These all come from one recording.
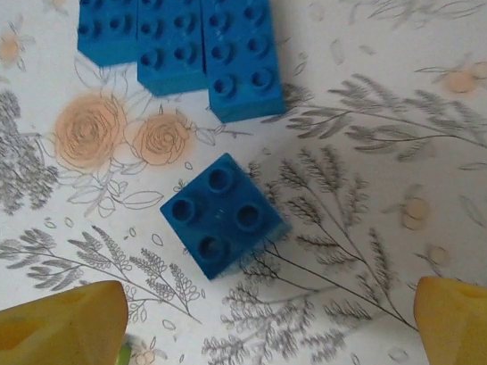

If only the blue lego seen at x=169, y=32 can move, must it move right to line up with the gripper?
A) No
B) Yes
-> B
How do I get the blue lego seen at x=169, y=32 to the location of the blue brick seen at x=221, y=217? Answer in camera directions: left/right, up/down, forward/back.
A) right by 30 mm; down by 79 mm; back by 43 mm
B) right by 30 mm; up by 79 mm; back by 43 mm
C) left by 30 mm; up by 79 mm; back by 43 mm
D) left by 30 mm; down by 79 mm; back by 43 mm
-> A
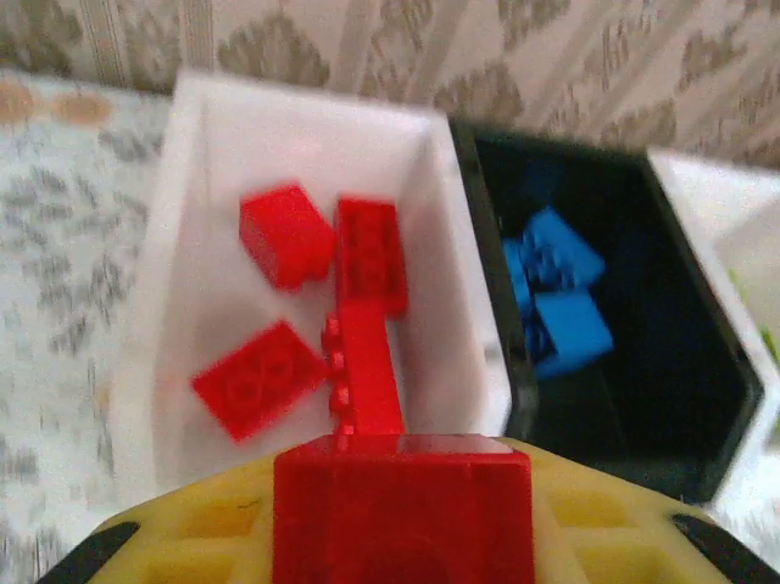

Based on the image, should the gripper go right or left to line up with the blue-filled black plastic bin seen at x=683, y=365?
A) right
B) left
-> A
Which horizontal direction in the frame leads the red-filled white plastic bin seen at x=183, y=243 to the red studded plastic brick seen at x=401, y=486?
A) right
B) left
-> A
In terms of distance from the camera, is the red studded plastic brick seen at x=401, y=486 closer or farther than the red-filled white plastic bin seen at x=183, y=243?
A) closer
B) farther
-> A
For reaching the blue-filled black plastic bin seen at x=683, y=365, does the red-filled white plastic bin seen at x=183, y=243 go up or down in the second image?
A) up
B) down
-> B
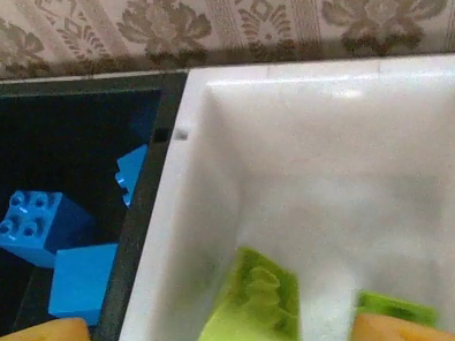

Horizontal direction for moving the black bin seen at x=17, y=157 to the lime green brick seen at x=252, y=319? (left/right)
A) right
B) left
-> A
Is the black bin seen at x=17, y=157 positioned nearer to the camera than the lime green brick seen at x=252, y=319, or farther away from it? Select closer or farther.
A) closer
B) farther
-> B
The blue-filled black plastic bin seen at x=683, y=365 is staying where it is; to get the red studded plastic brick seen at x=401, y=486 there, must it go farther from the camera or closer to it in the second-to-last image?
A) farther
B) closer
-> A
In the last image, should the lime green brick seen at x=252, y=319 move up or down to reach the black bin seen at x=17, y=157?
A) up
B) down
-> A
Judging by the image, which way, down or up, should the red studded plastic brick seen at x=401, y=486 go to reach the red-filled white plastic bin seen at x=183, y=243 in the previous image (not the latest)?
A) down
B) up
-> B
